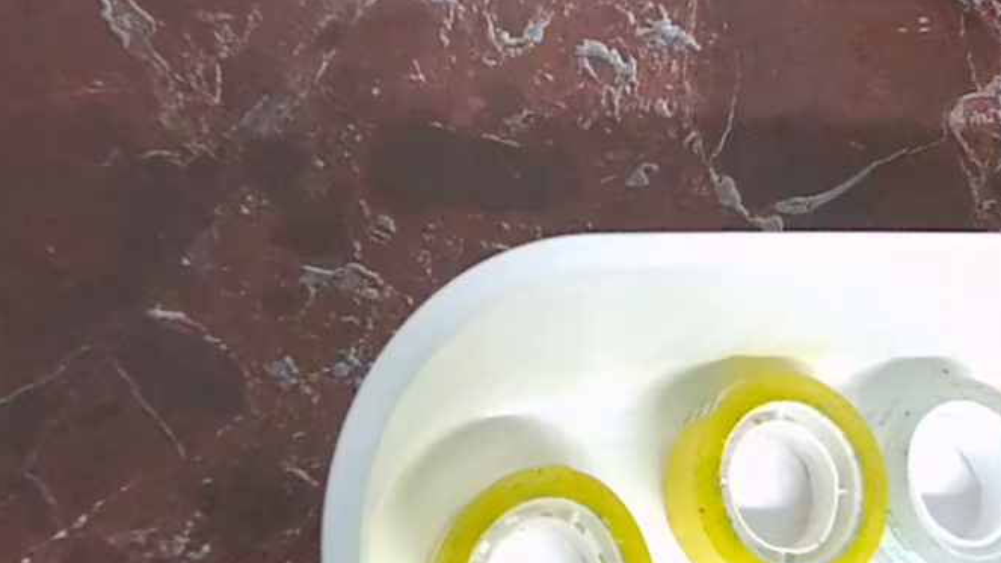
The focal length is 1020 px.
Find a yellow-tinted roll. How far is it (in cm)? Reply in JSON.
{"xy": [788, 418], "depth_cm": 23.9}
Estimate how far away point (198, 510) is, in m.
0.217
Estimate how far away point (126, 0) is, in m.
0.238
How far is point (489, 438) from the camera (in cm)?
23.3
